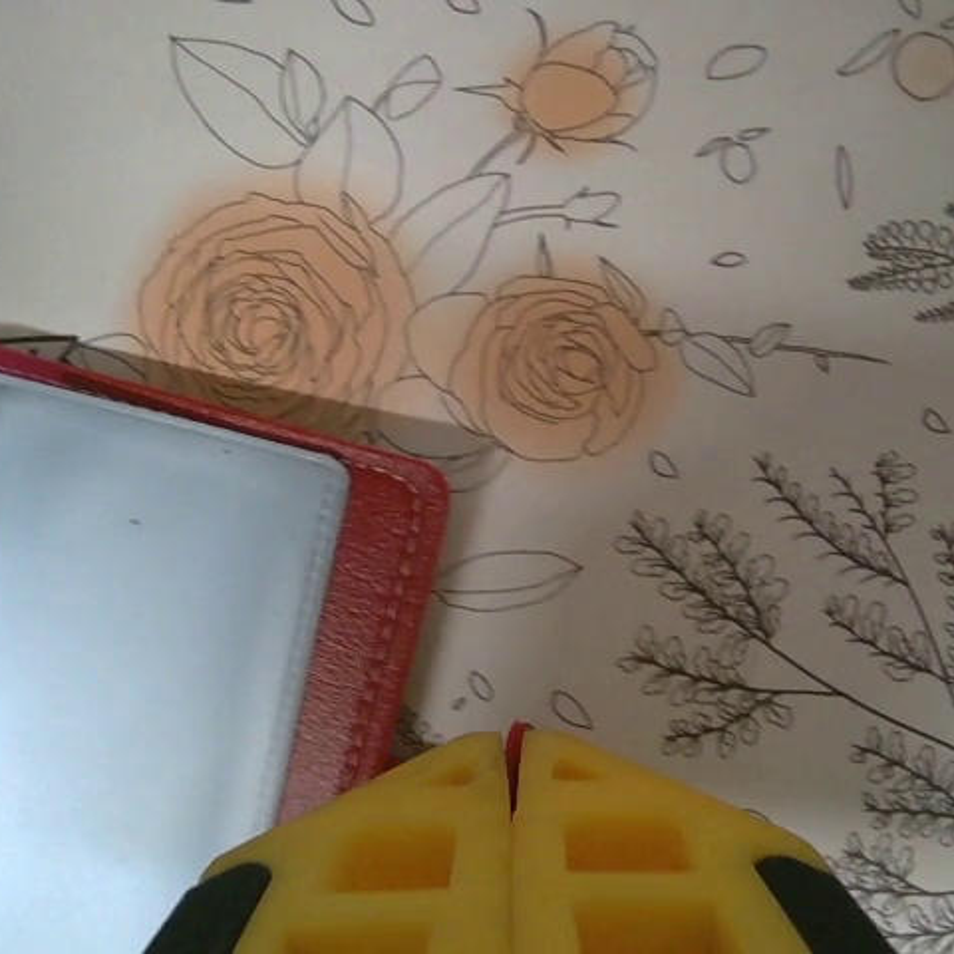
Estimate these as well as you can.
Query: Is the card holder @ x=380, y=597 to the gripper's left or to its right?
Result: left
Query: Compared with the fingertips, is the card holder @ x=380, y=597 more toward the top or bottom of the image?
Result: top
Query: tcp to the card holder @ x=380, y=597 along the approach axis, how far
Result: approximately 22 mm
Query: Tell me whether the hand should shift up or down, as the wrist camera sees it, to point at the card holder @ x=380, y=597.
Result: up
